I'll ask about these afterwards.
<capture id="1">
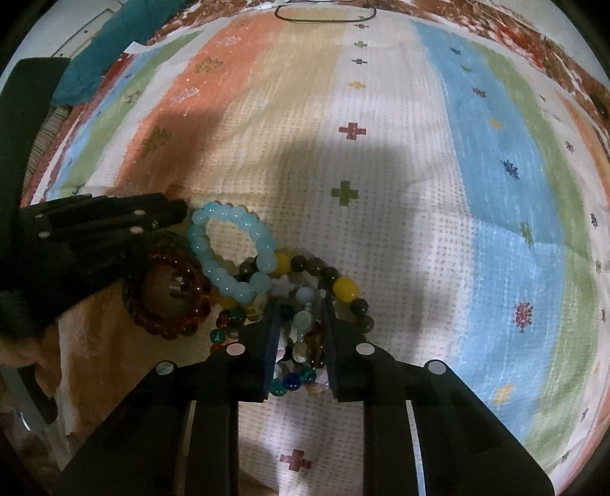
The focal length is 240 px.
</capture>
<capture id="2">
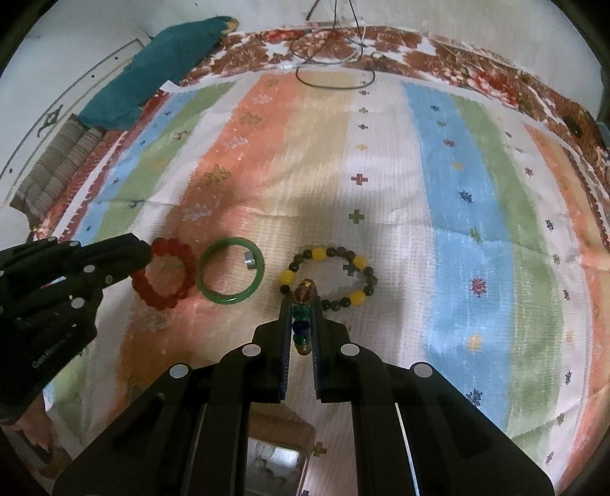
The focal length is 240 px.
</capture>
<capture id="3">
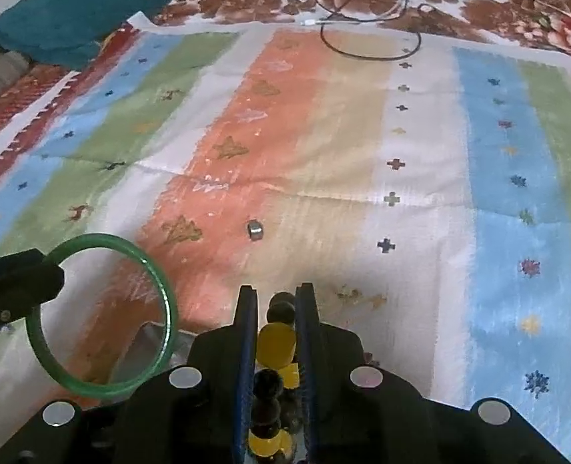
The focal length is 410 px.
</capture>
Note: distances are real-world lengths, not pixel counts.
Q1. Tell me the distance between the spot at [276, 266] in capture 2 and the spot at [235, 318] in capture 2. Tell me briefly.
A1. Roughly 6.5 cm.

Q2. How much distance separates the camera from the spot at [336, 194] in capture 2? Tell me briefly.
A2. 26.0 cm, roughly.

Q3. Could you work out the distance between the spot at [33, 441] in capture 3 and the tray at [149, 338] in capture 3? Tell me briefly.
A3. 20.3 cm or so.

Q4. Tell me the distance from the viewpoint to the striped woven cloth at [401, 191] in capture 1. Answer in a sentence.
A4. Its depth is about 13.5 cm.

